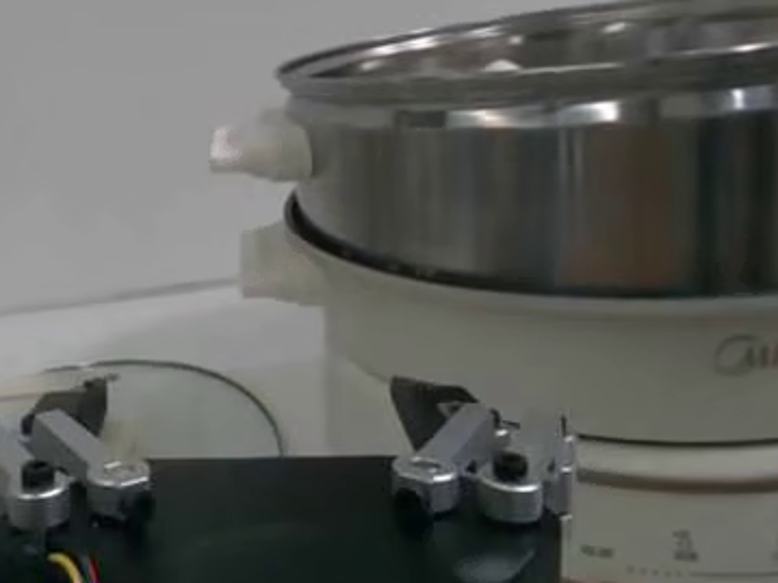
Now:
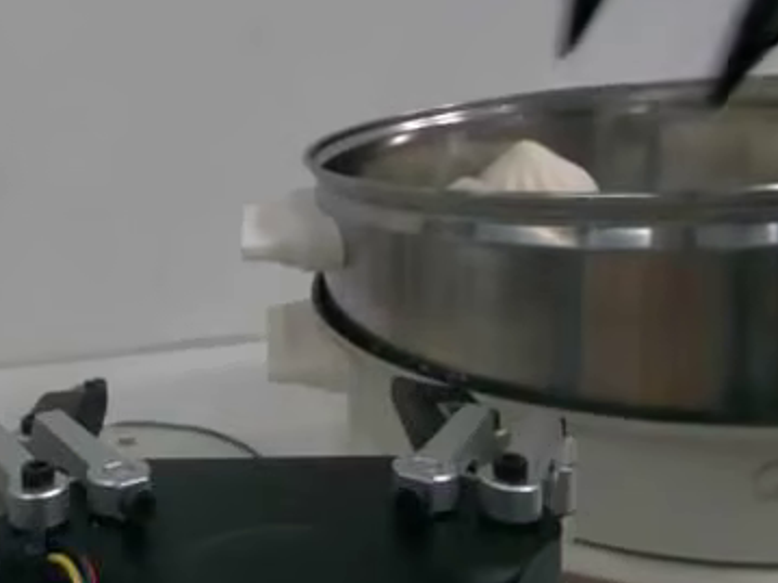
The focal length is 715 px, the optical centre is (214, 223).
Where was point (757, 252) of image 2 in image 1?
[722, 119]
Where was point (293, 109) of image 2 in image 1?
[270, 47]
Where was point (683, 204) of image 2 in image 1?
[647, 74]
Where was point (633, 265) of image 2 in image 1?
[601, 139]
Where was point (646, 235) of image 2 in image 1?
[612, 109]
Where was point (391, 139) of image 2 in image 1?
[363, 64]
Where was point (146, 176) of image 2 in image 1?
[123, 119]
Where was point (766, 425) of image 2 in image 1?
[730, 298]
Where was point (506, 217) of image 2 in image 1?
[474, 102]
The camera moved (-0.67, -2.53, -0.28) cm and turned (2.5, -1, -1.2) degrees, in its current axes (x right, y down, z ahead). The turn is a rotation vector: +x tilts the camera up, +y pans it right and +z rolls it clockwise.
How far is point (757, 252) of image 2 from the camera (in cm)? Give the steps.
Same point in image 1: (722, 119)
Lens distortion: small
Without the rotation = (722, 119) rotated by (-2.5, 1, 1.2) degrees = (740, 160)
Shift in y = 160 - 252 = -92 px
Pixels from centre = 160 - 223 = -63 px
Depth = (focal length * move down - pixels from centre * move ahead) / shift = (715 * (-2.53) - (-63) * (-0.28)) / (-92) = (-1808.95 - 17.64) / (-92) = -1826.59 / (-92) = 19.9 cm
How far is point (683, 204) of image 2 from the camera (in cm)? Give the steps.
Same point in image 1: (647, 74)
Lens distortion: small
Without the rotation = (647, 74) rotated by (-2.5, 1, 1.2) degrees = (663, 114)
Shift in y = 114 - 204 = -90 px
Pixels from centre = 114 - 223 = -109 px
Depth = (focal length * move down - pixels from centre * move ahead) / shift = (715 * (-2.53) - (-109) * (-0.28)) / (-90) = (-1808.95 - 30.52) / (-90) = -1839.47 / (-90) = 20.4 cm
